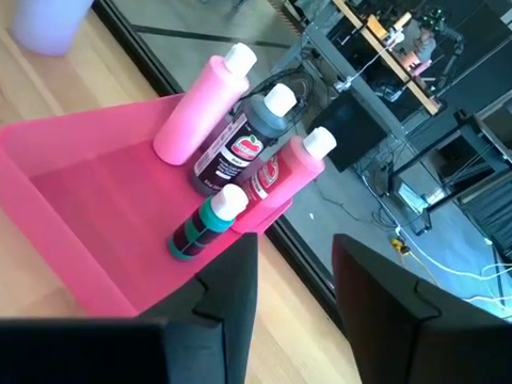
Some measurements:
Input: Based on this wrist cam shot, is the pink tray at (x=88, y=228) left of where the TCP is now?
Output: yes
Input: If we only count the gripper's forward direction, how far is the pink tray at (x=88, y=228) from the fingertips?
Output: 7.2 in
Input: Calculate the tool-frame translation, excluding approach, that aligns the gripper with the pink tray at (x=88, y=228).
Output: left: 6.8 in; down: 3.4 in
